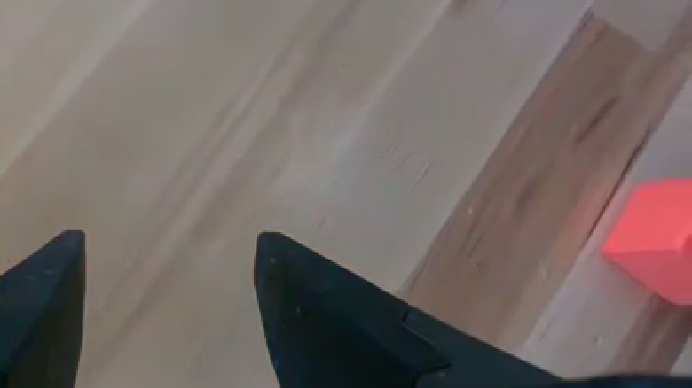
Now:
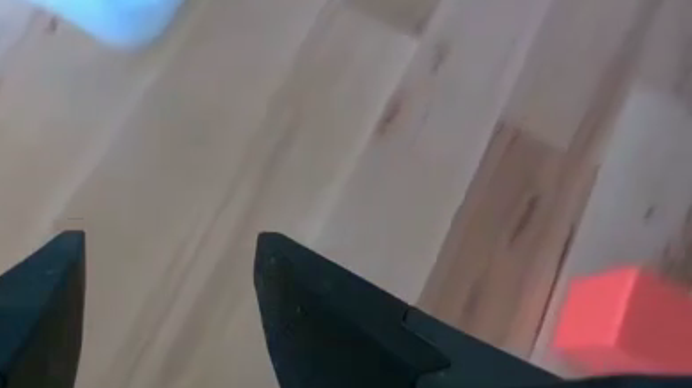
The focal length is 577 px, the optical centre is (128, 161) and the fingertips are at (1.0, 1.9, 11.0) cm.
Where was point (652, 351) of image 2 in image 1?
out of view
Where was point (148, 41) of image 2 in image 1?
out of view
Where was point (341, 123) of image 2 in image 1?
out of view
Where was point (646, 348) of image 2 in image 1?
out of view
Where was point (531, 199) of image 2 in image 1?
[608, 101]
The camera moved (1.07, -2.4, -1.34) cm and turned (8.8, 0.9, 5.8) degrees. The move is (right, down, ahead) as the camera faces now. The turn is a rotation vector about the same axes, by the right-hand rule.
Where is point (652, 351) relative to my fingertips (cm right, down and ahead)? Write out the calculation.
Match in image 1: out of view, so can't triangulate
Estimated depth ≈ 18.7 cm
Right of the camera ≈ 17.2 cm
Down from the camera ≈ 6.3 cm
Offset = (right, down, depth) - fingertips = (17.2, 6.3, 18.7) - (1.0, 1.9, 11.0) = (16.2, 4.4, 7.7) cm
Between the fingers? no
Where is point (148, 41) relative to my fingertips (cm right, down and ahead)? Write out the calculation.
Match in image 1: out of view, so can't triangulate
Estimated depth ≈ 25.6 cm
Right of the camera = (x - centre x) * depth / focal length = (148 - 128) * 25.6 / 577 = 0.9 cm
Down from the camera = (y - centre y) * depth / focal length = (41 - 161) * 25.6 / 577 = -5.3 cm
Offset = (right, down, depth) - fingertips = (0.9, -5.3, 25.6) - (1.0, 1.9, 11.0) = (-0.1, -7.2, 14.6) cm
Between the fingers? no
